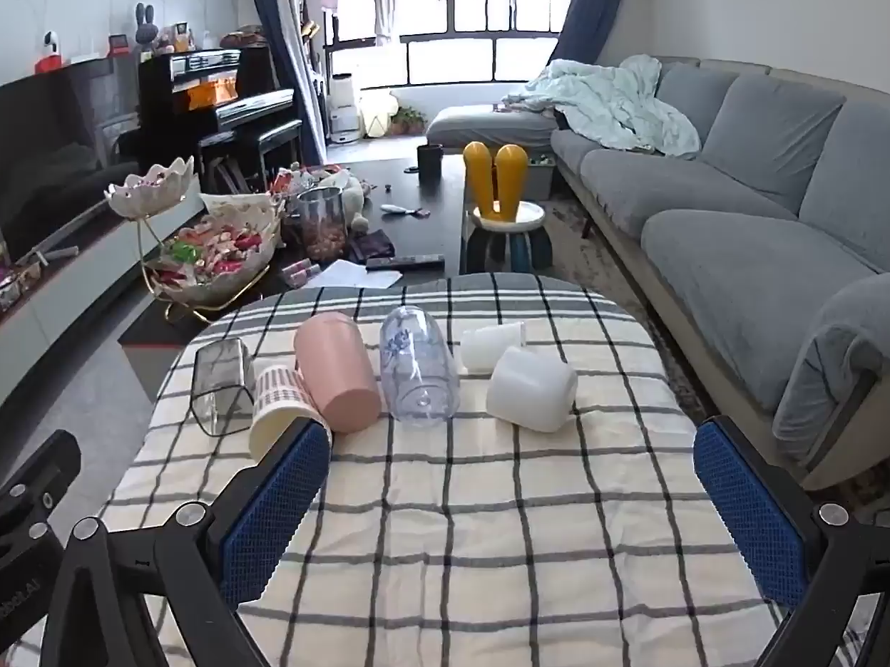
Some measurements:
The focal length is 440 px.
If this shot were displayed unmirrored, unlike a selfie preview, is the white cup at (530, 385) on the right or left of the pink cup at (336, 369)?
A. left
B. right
B.
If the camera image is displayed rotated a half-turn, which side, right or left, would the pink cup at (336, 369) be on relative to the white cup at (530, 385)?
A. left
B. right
B.
